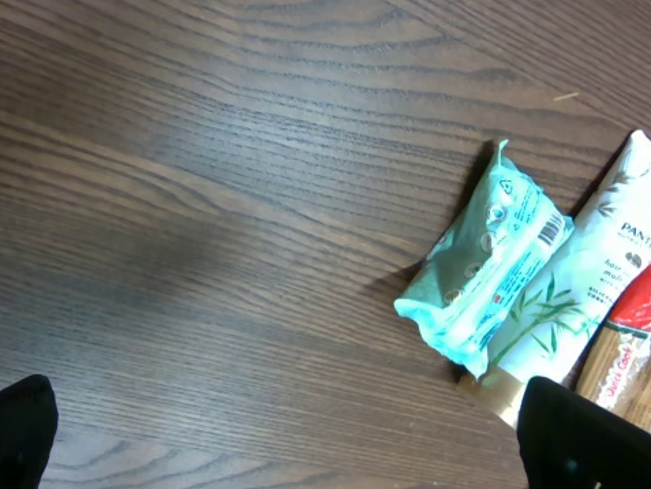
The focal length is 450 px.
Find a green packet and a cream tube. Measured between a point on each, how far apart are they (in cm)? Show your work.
Green packet: pixel (501, 241), depth ≈ 26.1 cm
Cream tube: pixel (643, 208), depth ≈ 28.9 cm
Offset across the image ≈ 11.1 cm
Depth offset = 28.9 - 26.1 = 2.8 cm
Distance = √(offset across the image² + depth offset²) = √(11.1² + 2.8²) = 11.4 cm
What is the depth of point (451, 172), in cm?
27.3
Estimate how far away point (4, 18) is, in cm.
20.3
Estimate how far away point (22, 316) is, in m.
0.234
